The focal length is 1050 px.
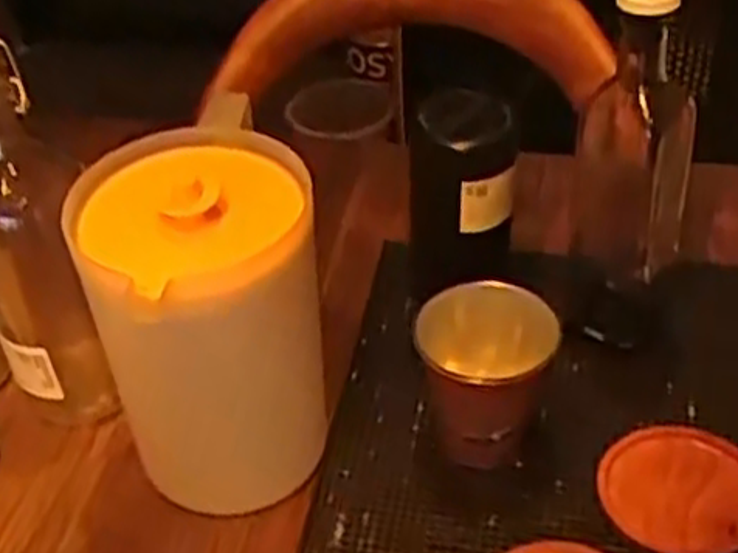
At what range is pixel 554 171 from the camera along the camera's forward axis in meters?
0.920

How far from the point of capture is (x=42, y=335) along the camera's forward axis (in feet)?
2.222

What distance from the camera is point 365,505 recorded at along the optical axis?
66.7 cm

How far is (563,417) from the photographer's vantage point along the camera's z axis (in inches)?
28.51

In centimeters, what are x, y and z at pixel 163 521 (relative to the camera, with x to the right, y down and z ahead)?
(-13.3, 15.8, 67.0)

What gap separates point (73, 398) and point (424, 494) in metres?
0.259

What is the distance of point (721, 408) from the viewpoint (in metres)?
0.717

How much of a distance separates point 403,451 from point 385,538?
2.82 inches

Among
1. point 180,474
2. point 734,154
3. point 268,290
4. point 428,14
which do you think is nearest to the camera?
point 268,290

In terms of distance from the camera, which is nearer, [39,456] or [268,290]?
[268,290]

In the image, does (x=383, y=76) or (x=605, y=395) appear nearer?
(x=605, y=395)

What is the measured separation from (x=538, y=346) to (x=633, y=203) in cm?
25.5

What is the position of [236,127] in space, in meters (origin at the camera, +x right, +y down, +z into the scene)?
(-0.078, -0.088, 0.616)

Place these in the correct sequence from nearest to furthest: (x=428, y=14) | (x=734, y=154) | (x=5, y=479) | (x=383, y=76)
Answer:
(x=5, y=479), (x=428, y=14), (x=734, y=154), (x=383, y=76)

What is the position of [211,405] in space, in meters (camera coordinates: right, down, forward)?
(-0.092, 0.075, 0.608)

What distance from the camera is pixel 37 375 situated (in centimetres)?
68.7

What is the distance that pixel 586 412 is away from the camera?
2.375 ft

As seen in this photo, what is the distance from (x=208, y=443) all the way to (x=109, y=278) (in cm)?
14.1

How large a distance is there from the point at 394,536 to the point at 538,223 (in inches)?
15.78

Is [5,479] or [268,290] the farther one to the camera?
[5,479]

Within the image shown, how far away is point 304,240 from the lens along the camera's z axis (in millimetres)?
562

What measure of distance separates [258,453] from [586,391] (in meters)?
0.238

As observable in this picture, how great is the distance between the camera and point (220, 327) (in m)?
0.570
